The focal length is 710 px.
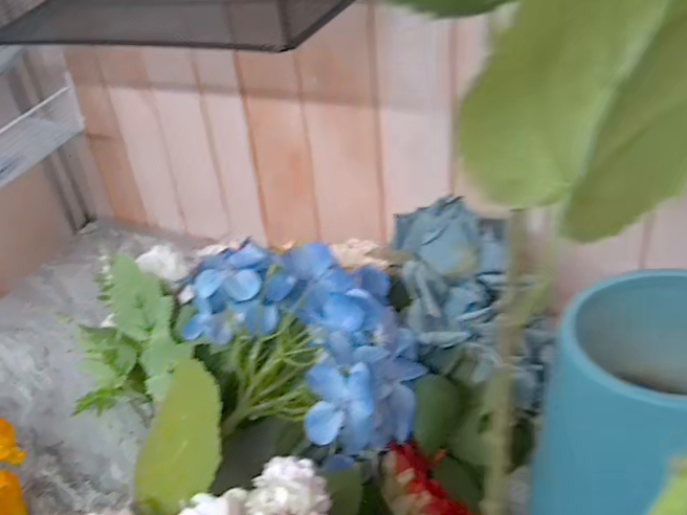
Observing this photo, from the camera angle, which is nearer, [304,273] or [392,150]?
[304,273]

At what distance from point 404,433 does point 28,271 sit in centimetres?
61.0

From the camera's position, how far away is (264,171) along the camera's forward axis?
0.716 metres

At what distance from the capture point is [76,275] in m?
0.751

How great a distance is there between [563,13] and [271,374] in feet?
1.091

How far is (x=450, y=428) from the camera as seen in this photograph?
43.3 centimetres

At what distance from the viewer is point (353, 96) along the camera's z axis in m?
0.627

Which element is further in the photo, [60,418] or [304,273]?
[60,418]

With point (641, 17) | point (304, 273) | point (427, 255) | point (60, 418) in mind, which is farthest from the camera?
point (60, 418)

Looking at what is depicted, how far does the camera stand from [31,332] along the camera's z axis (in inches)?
26.90

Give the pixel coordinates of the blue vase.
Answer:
(645, 483)

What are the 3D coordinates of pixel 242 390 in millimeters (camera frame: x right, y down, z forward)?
(-70, 83, 452)

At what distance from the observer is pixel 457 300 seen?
0.468 meters

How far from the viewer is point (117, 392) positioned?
55.5 centimetres

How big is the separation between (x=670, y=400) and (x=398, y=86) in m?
0.403

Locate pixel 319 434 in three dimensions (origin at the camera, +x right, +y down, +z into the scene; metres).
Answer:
(-0.016, 0.092, 0.380)

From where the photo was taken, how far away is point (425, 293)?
0.468 metres

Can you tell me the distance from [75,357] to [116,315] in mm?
169
